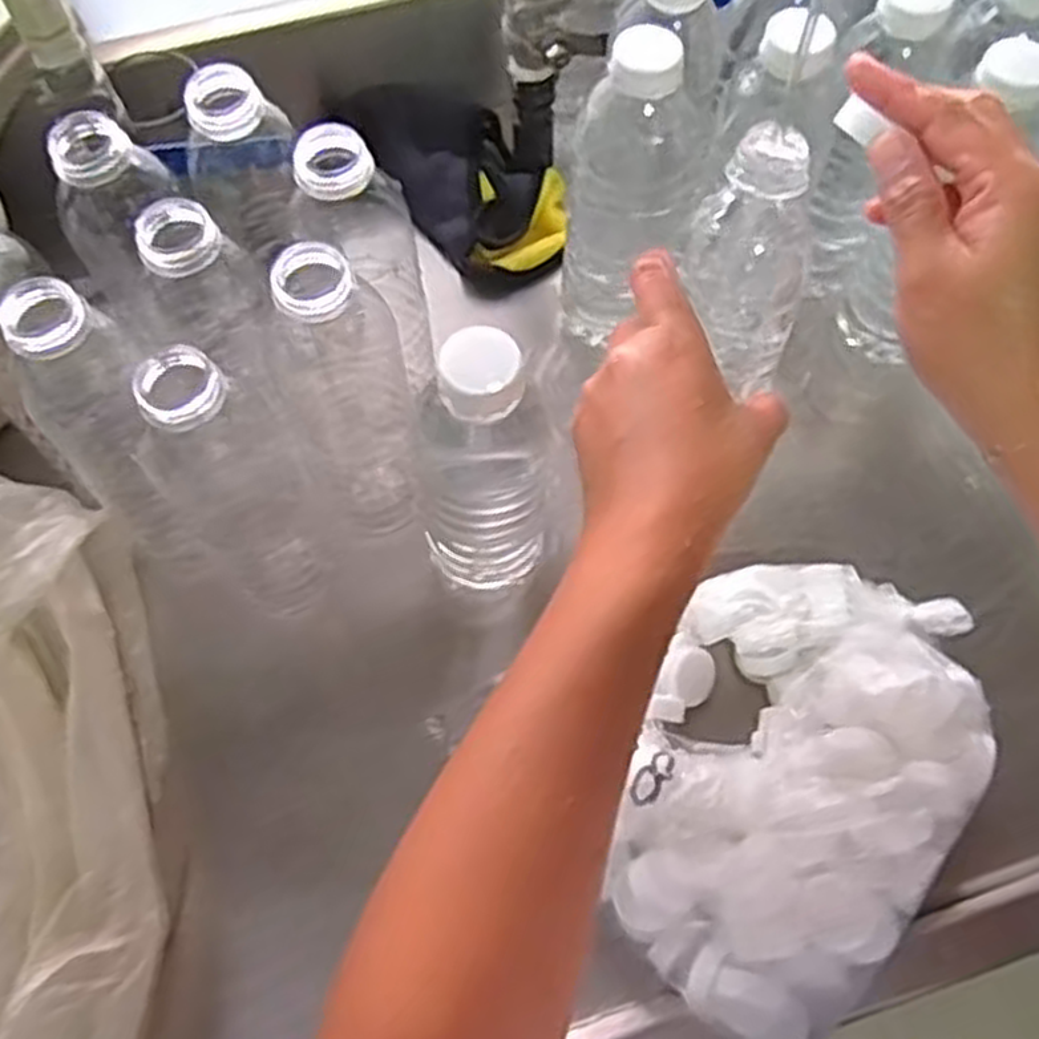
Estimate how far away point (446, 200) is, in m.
0.61
